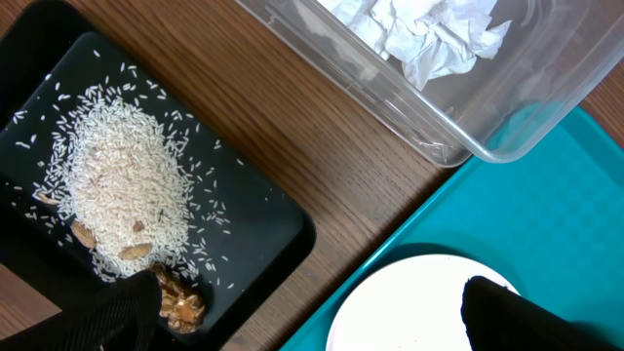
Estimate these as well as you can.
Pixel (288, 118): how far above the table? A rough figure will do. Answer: 0 cm
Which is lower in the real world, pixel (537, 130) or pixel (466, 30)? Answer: pixel (466, 30)
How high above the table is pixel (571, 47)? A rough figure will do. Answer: 2 cm
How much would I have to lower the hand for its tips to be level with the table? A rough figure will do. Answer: 19 cm
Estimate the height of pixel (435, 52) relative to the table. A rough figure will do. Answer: 4 cm
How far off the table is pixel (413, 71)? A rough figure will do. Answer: 3 cm
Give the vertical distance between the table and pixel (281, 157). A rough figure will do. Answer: 0 cm
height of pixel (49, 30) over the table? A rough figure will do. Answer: 2 cm
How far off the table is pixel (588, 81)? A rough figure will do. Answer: 11 cm
